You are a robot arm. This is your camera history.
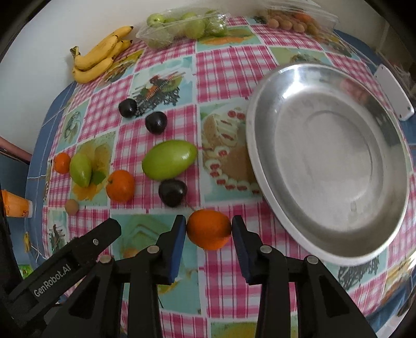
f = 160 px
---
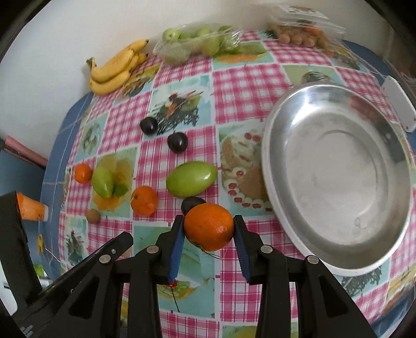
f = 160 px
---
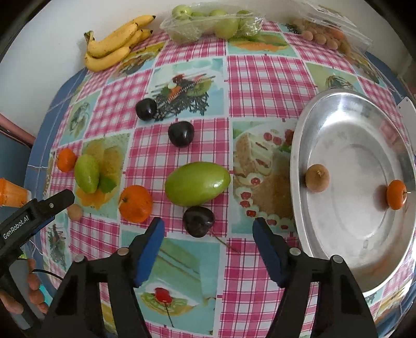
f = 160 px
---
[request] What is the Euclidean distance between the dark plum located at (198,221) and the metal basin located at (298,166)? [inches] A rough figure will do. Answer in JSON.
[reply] {"answer_in": 4}
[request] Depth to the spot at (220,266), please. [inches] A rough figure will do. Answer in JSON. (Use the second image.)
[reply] {"answer_in": 6}
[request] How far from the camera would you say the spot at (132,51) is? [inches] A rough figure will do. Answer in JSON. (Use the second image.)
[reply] {"answer_in": 11}
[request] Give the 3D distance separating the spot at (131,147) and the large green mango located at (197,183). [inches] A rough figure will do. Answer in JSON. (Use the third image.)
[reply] {"answer_in": 5}
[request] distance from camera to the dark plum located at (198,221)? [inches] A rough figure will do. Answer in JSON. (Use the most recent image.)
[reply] {"answer_in": 5}
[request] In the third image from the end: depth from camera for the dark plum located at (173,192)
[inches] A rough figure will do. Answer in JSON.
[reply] {"answer_in": 6}
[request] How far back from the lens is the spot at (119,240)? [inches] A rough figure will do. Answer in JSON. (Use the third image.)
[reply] {"answer_in": 6}
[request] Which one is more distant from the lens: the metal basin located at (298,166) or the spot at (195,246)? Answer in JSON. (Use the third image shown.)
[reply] {"answer": "spot at (195,246)"}
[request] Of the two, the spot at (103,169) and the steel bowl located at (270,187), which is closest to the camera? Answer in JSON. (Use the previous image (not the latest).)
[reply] {"answer": "steel bowl located at (270,187)"}
